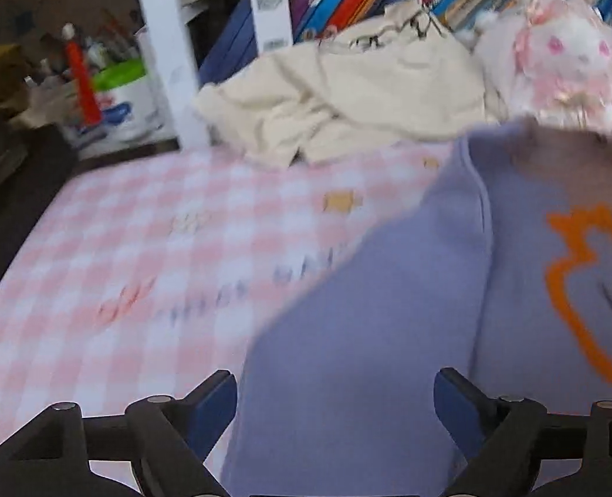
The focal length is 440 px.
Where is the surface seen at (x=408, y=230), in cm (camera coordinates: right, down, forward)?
(7.3, -1.3, 30.9)

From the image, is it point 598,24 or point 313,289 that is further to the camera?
point 598,24

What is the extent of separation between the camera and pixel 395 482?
18.8cm

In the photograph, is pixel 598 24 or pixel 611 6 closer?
pixel 598 24

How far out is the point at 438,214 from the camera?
12.13 inches

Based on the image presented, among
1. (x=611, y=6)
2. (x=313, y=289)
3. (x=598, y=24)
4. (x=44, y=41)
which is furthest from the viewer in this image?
(x=44, y=41)

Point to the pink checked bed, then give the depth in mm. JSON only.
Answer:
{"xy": [112, 242], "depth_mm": 393}

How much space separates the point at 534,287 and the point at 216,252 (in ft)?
0.808

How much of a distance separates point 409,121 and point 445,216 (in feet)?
0.601

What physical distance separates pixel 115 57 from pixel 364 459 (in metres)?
0.644

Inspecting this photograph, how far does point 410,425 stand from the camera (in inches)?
8.32

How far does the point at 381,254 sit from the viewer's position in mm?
300

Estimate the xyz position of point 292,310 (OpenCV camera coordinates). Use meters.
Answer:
(-0.009, 0.040, 0.282)

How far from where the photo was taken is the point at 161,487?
0.063 m

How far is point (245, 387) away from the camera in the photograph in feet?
0.799

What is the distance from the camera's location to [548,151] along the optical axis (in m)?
0.377

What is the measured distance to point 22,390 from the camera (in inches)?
10.58

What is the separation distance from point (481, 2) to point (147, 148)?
482mm
